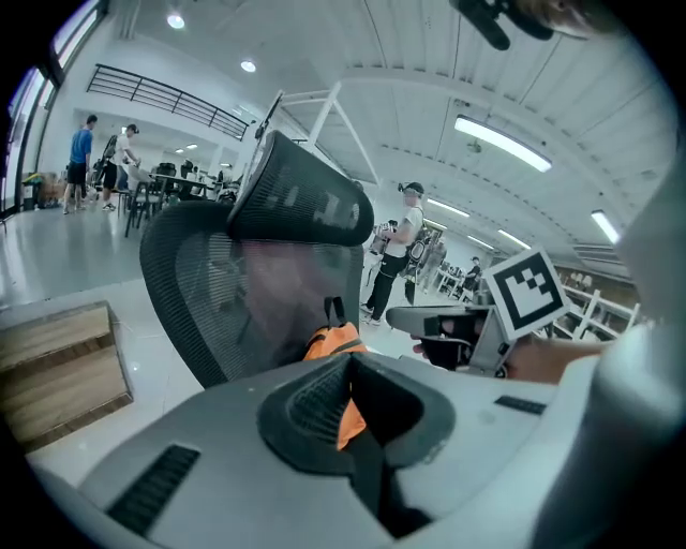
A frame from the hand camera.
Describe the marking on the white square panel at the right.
A black-and-white, blocky coded marker
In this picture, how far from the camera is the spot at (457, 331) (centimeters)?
14.5 cm
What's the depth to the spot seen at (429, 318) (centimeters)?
16.5 cm
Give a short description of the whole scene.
A fisheye view shows a bright, spacious indoor room with a white ceiling and long strip lights. A black mesh office chair stands close by, with something orange in front of it. Several people are standing in the background near tables and equipment.
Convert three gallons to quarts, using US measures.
Three US gallons equal 12 quarts.
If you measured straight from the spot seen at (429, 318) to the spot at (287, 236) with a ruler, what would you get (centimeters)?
25.3 cm
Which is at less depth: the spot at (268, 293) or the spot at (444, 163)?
The spot at (268, 293)
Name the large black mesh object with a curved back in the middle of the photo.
An office chair
